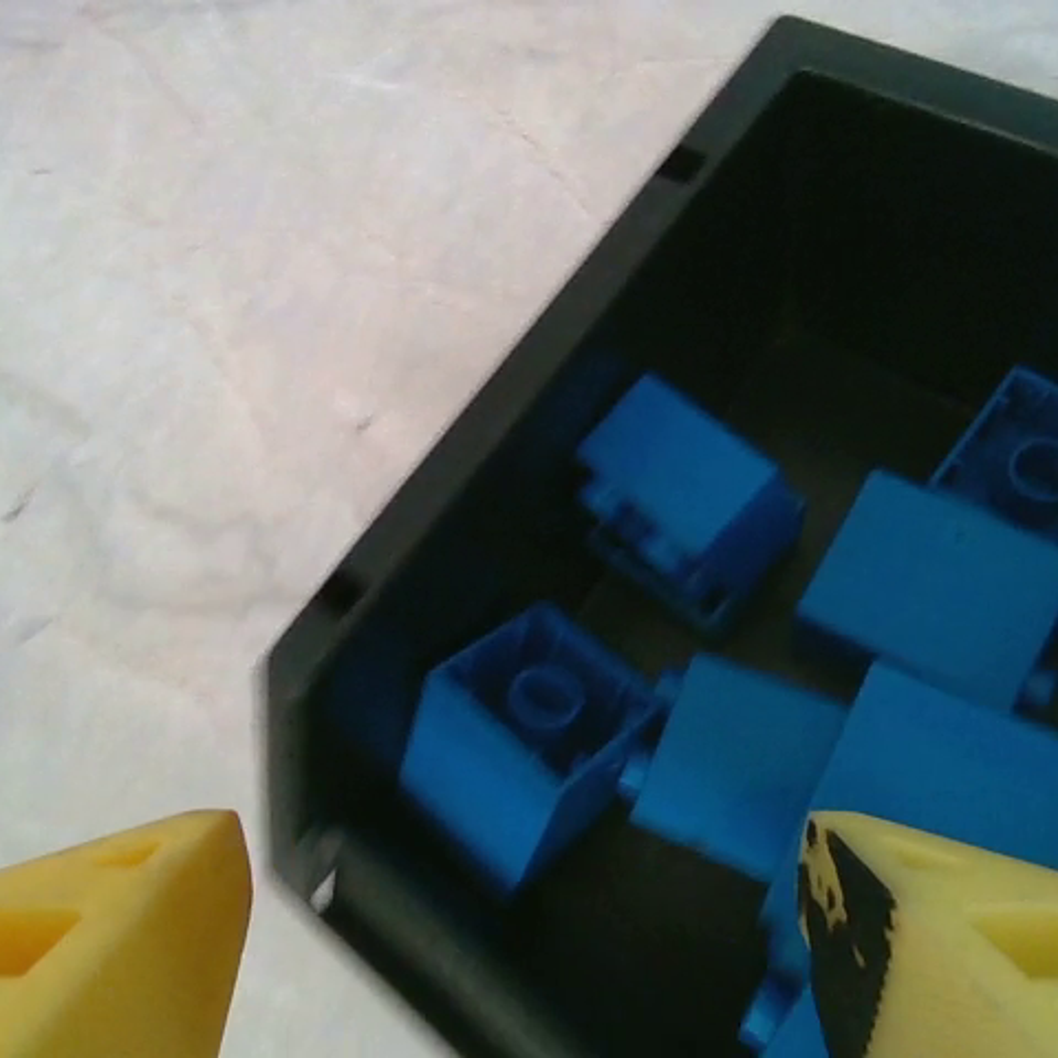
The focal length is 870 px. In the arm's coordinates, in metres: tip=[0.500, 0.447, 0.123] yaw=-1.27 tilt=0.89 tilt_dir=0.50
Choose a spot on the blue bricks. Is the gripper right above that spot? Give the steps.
Blue bricks: pixel (532, 739)
Where the gripper would land: (634, 879)
Gap right in the picture ≈ -0.012 m
Gap up in the picture ≈ 0.023 m
Picture right, in the arm's axes = (cos(yaw), sin(yaw)) = (cos(-1.27), sin(-1.27)) = (0.296, -0.955)
Picture up, in the arm's axes = (-sin(yaw), cos(yaw)) = (0.955, 0.296)
Move = gap right · picture right + gap up · picture up = -0.012 · (0.296, -0.955) + 0.023 · (0.955, 0.296) = (0.018, 0.018) m
Goal = tip + move = (0.500, 0.447) + (0.018, 0.018) = (0.518, 0.465) m
Length of the move = √(0.018² + 0.018²) = 0.025 m
Lined up (within 0.02 m)? 0.025 ≥ 0.02, so no
